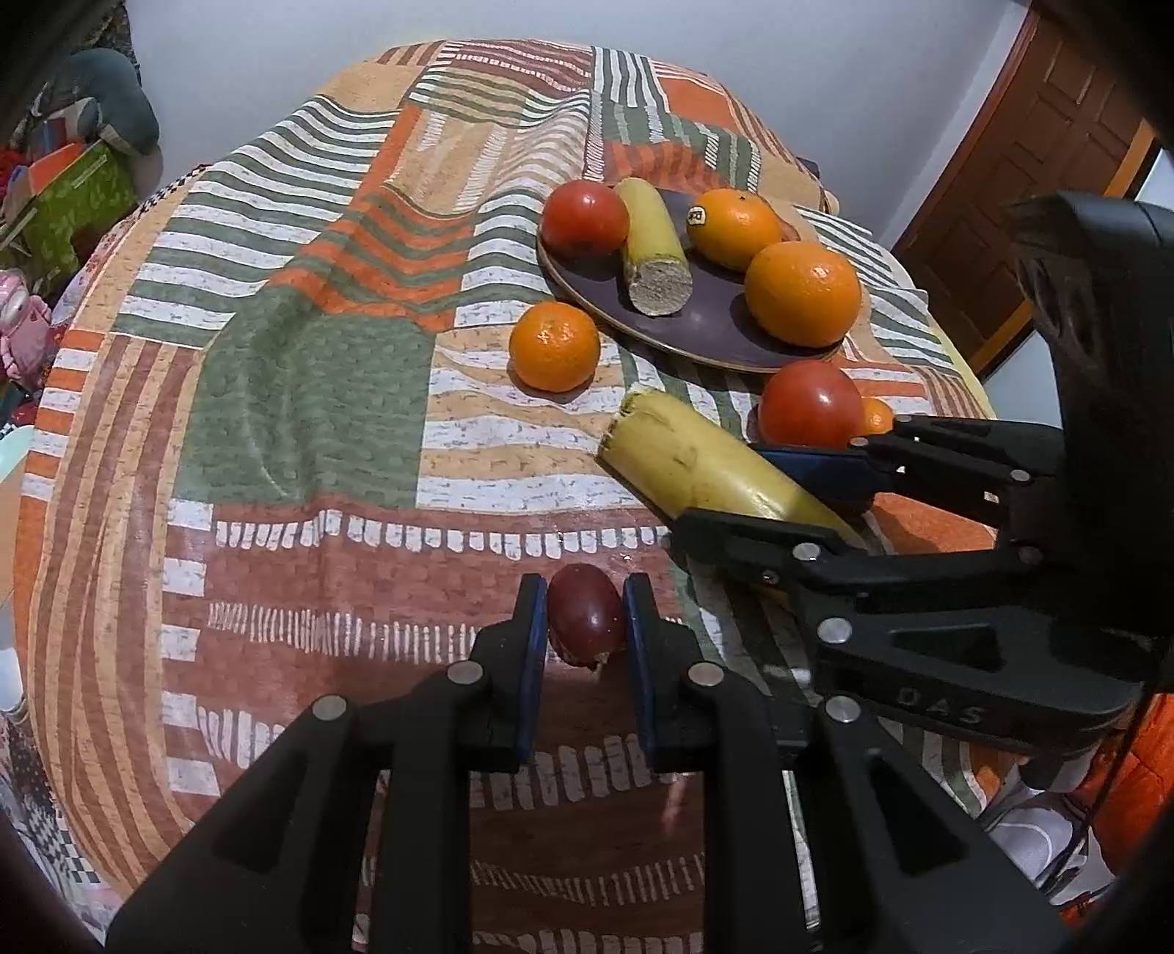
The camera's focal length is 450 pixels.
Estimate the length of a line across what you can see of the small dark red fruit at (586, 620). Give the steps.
Actual span ≈ 2.9 cm
Edge pixels: (586, 563), (586, 668)
Span in the image = 668 − 563 = 105 px
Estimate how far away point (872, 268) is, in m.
0.351
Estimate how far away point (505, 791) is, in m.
0.093
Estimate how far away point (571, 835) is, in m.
0.089
